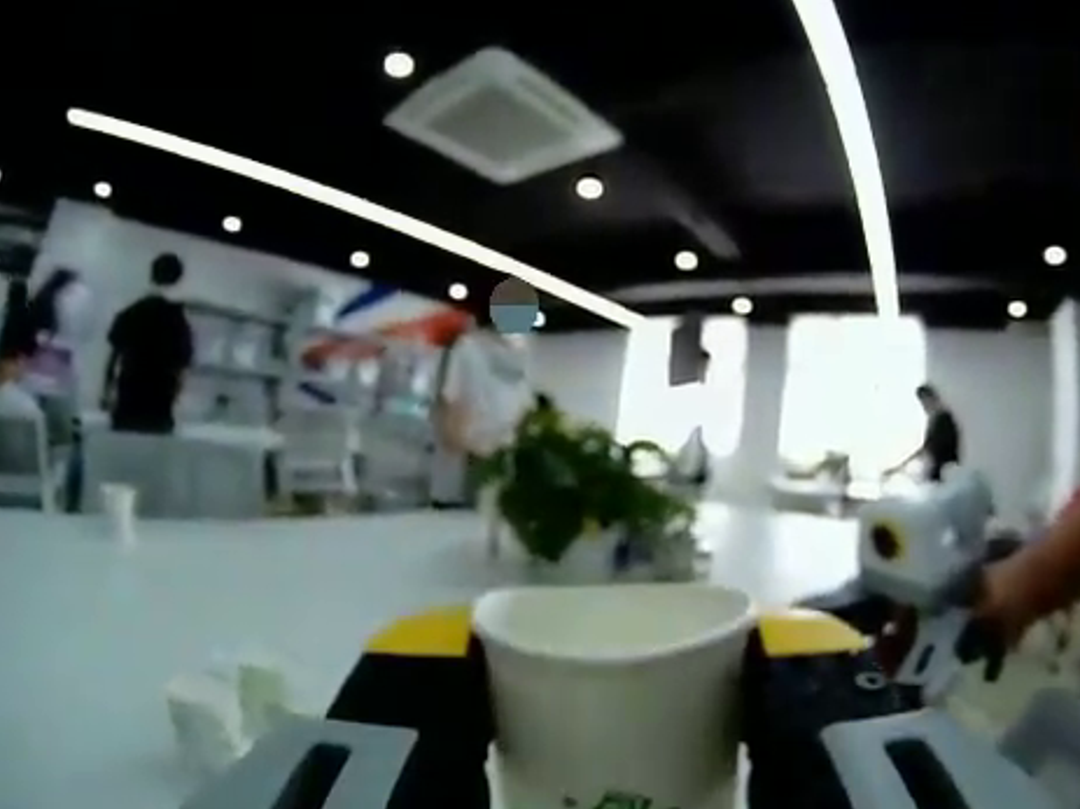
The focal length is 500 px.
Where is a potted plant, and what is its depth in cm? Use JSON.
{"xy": [574, 502], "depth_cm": 79.3}
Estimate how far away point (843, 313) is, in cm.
494.7
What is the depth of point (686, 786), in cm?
8.0
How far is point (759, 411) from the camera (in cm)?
522.0
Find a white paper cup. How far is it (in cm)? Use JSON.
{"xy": [614, 679], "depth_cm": 7.7}
